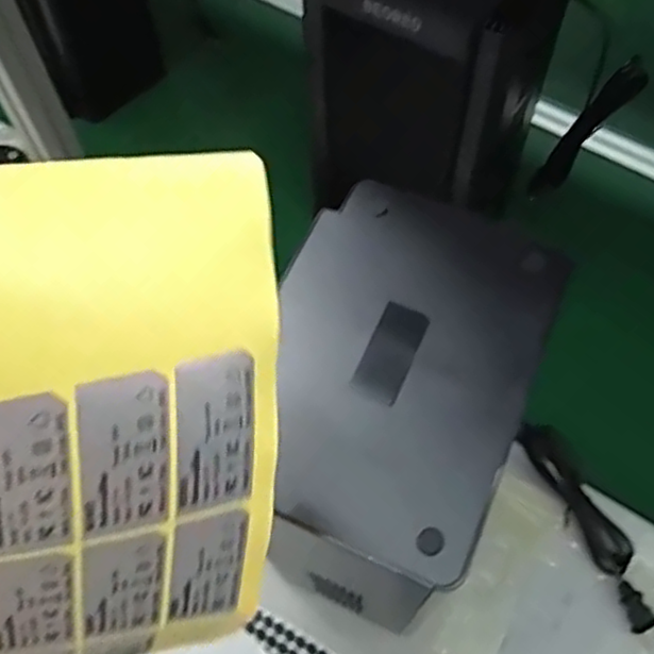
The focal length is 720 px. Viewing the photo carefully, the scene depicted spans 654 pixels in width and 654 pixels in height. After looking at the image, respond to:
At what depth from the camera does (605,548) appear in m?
0.63

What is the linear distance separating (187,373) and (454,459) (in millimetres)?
178

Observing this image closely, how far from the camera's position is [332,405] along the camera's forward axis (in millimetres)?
358

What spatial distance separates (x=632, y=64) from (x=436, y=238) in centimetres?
32.4

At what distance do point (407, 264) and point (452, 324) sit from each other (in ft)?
0.14

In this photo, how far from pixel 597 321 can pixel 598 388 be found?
0.10 meters

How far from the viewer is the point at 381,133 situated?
661mm

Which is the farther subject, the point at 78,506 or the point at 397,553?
the point at 397,553

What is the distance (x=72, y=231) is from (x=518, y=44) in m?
0.46

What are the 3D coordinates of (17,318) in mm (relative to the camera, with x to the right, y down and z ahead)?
(-79, -2, 187)

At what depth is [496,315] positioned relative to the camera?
0.37 metres

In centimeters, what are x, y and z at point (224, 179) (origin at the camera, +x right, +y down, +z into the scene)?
(-2.8, -4.1, 19.8)

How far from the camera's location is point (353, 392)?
1.181 feet

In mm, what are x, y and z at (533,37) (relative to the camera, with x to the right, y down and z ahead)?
(167, -234, 559)

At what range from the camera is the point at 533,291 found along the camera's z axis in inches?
15.00

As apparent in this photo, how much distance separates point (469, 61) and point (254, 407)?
40.3 centimetres

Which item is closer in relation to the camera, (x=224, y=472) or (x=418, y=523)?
(x=224, y=472)

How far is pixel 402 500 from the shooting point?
338 millimetres

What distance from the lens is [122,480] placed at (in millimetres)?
205

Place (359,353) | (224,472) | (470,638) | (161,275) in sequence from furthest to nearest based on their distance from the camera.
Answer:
(470,638)
(359,353)
(224,472)
(161,275)

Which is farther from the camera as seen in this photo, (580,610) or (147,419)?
(580,610)

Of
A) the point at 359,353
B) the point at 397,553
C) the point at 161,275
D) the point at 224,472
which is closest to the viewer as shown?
the point at 161,275

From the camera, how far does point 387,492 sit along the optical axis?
0.34 metres
